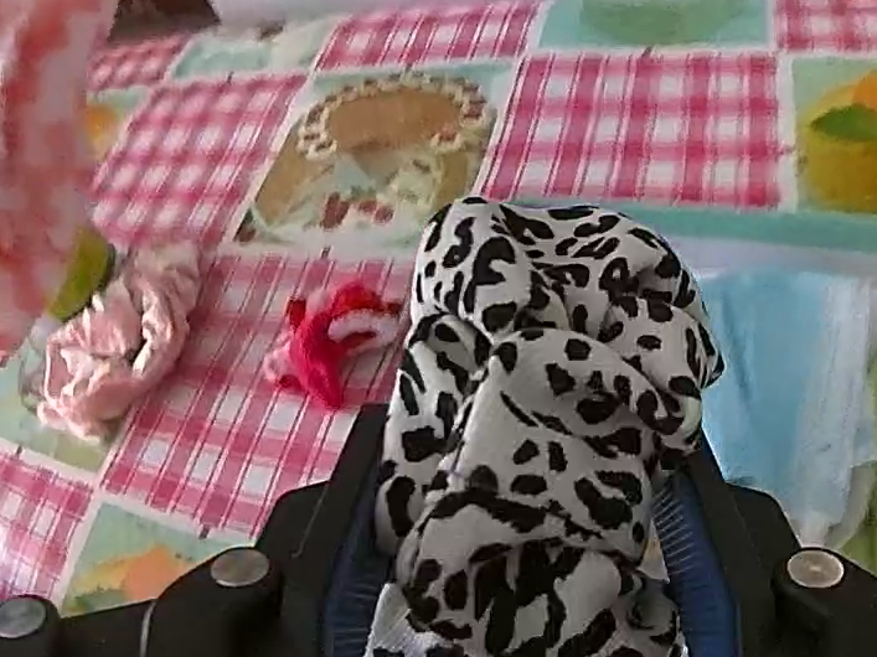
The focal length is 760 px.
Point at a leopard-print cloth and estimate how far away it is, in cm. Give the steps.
Pixel: (562, 358)
Endpoints: (382, 474), (649, 514)
Size in pixels = √((649 − 382)² + (514 − 474)²) = 270 px
True size ≈ 3.6 cm
Depth = focal length × true size / size in pixels = 760 × 3.6 / 270 = 10.1 cm
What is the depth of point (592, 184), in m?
0.31
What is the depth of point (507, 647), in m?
0.08
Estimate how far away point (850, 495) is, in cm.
17.7
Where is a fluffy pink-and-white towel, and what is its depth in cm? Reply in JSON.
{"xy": [4, 29], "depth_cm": 14.4}
